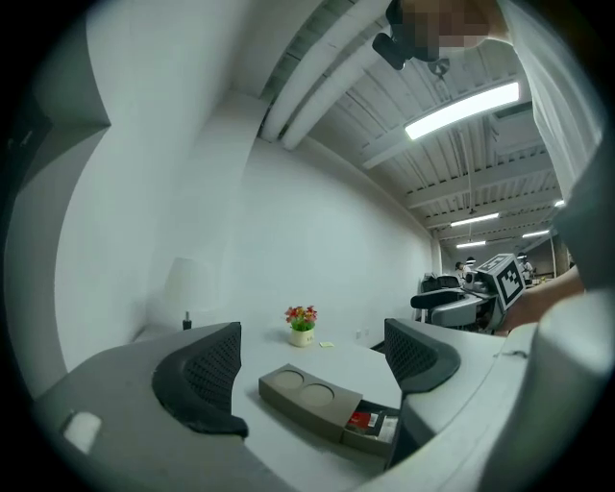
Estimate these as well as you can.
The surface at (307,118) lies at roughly 1.0 m from the camera.
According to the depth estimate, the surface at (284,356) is 0.5 m from the camera.
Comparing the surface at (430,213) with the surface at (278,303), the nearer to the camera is the surface at (278,303).
